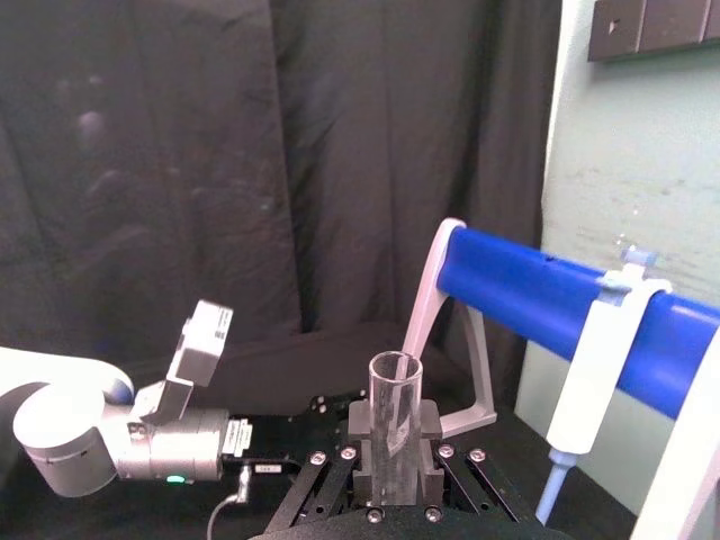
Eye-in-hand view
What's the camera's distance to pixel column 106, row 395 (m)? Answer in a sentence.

The z-distance from the camera to pixel column 106, row 395 is 0.367 m.

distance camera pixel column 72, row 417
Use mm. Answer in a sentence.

The z-distance from the camera to pixel column 72, row 417 is 334 mm.

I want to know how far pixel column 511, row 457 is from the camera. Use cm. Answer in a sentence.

The distance between the lens and pixel column 511, row 457 is 53.8 cm.

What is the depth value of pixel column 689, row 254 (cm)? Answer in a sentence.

Seen from the camera, pixel column 689, row 254 lies at a depth of 64.7 cm.

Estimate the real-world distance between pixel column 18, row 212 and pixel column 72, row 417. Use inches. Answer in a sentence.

distance from pixel column 18, row 212 to pixel column 72, row 417 is roughly 18.4 in

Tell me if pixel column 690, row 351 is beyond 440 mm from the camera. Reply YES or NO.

NO.

